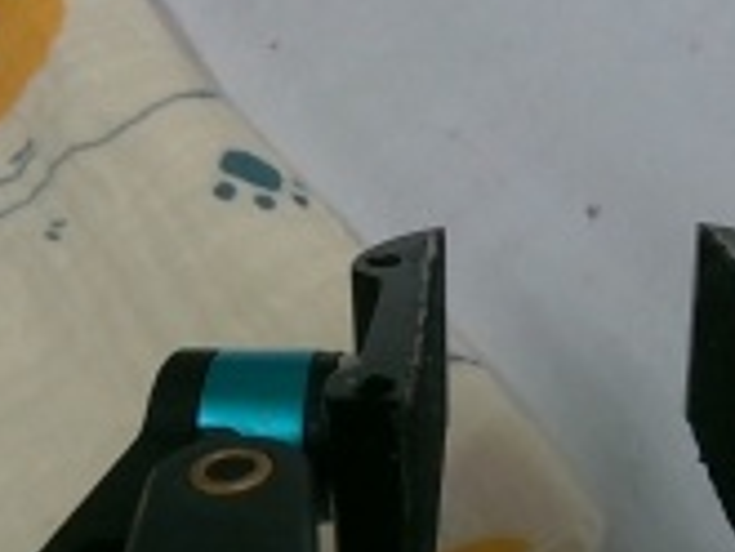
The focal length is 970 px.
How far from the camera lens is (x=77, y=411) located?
144mm

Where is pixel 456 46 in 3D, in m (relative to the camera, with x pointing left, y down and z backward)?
(-0.016, -0.039, -0.163)

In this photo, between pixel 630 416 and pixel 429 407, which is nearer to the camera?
pixel 429 407

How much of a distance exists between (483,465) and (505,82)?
2.61 inches

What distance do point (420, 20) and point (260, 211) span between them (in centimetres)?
4.6

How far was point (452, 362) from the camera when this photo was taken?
13.0cm

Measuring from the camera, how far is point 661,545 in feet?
0.371

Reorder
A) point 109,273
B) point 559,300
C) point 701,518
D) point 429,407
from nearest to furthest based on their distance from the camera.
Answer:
point 429,407
point 701,518
point 559,300
point 109,273

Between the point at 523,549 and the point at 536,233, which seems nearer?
the point at 523,549

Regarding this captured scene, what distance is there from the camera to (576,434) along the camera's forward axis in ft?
0.404

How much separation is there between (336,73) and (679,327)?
0.074 meters

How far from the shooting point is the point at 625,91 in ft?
0.491

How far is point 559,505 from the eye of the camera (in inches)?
4.57

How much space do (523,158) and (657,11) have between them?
0.119 ft

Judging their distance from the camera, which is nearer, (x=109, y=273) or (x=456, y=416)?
(x=456, y=416)

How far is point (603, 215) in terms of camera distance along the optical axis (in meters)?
0.139

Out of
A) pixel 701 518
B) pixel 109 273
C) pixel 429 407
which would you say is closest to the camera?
pixel 429 407

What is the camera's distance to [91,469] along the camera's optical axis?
0.138 m

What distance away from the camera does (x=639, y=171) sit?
5.56 inches

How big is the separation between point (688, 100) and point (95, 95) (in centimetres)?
10.0

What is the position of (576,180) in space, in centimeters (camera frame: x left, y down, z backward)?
(-3.2, -1.4, -14.3)

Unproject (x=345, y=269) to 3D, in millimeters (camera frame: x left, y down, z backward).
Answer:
(3, -1, -142)
